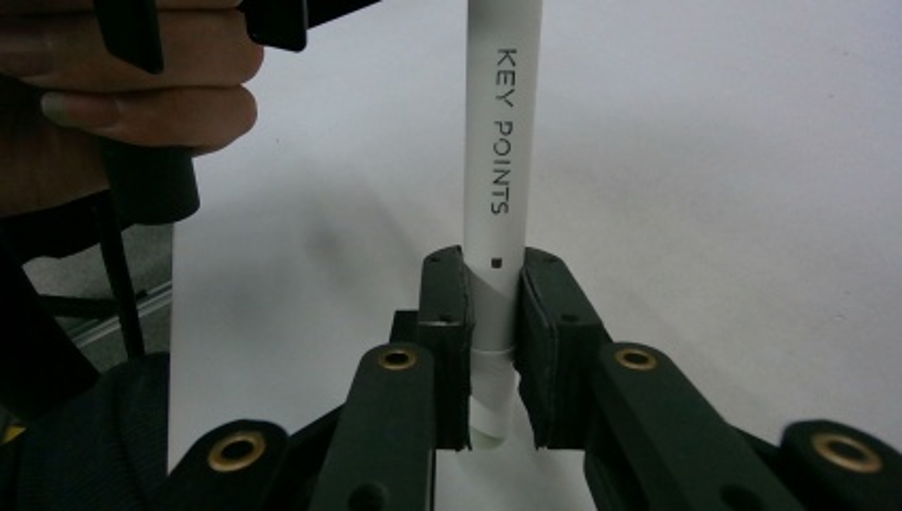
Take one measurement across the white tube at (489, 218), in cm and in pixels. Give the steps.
True span ≈ 1.0 cm
Edge pixels: (464, 218), (524, 220)
Span in pixels = √((524 − 464)² + (220 − 218)²) = 60 px
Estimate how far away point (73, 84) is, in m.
0.14
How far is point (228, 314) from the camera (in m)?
0.20
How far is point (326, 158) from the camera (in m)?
0.27
